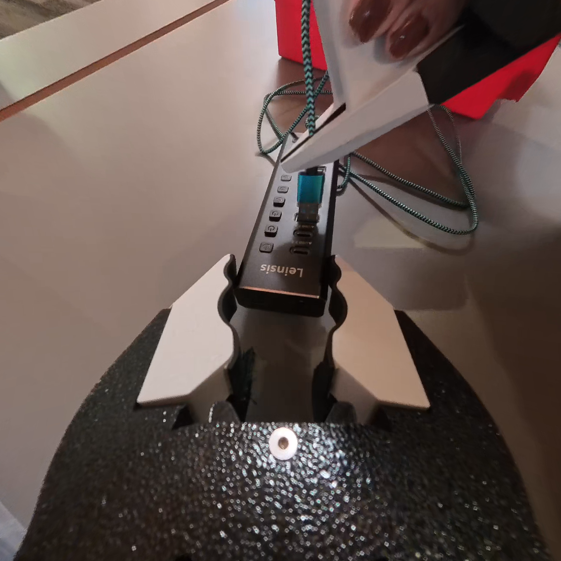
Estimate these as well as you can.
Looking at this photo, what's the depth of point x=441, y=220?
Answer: 204 mm
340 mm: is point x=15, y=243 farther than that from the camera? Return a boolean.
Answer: false
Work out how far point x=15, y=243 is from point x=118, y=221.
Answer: 77 mm
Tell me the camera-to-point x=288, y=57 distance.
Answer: 317 mm
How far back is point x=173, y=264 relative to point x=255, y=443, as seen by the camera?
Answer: 131 mm
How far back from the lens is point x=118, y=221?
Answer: 198 mm
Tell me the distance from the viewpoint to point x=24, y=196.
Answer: 207 mm
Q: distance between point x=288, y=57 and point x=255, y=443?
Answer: 428 mm
